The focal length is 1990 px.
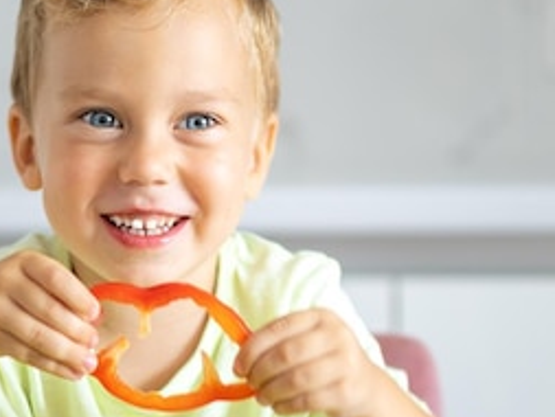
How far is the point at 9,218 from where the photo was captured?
2.40 metres

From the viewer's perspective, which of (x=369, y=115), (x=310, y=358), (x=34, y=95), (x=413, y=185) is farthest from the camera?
(x=369, y=115)

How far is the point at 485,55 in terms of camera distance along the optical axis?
3060 mm

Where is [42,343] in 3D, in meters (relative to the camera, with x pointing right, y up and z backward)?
(-0.14, -0.08, -1.21)

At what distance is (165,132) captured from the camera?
1.34 m

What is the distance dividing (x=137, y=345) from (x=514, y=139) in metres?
1.61

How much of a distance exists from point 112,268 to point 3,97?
1.68 meters

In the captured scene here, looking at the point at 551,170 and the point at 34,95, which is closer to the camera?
the point at 34,95

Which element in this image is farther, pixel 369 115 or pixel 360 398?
pixel 369 115

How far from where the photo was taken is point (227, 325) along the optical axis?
47.0 inches

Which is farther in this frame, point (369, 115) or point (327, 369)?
point (369, 115)

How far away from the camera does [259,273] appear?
1600 mm

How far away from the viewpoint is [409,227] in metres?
2.43

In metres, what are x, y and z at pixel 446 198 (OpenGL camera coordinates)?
(0.20, 0.01, -2.42)

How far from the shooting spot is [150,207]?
4.38 ft

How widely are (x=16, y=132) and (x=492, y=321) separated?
1083mm

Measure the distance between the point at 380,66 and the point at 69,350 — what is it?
189 centimetres

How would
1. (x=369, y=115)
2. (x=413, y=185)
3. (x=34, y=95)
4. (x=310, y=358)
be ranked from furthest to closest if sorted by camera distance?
(x=369, y=115) > (x=413, y=185) > (x=34, y=95) > (x=310, y=358)

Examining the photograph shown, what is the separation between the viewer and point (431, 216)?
2.43 meters

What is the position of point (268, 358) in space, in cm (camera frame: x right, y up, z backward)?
(-1, -9, -119)

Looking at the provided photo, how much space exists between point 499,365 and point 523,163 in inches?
23.5

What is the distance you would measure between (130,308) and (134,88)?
0.23 metres

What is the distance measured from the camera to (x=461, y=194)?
242 centimetres
